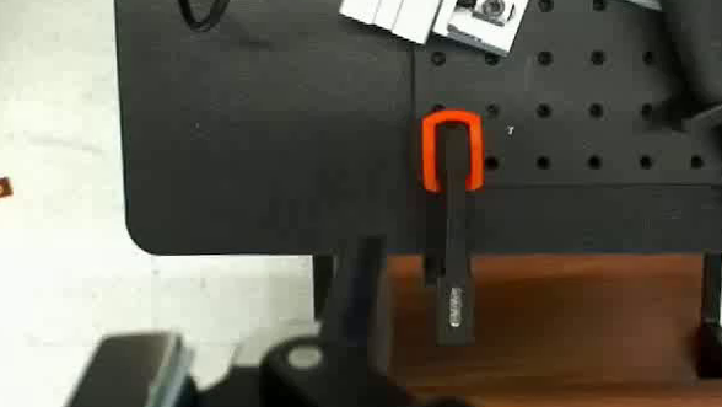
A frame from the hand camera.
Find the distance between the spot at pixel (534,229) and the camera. It's about 44.9 cm away.
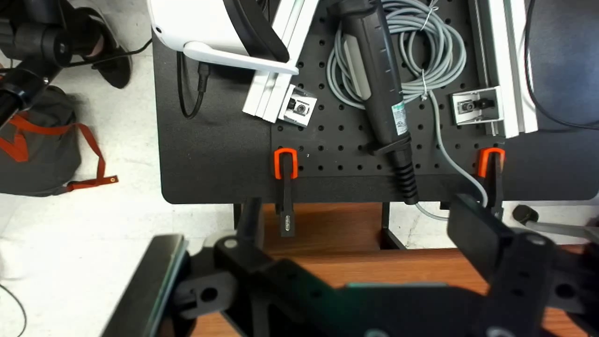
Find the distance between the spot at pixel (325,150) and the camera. It's about 44.2 cm away.
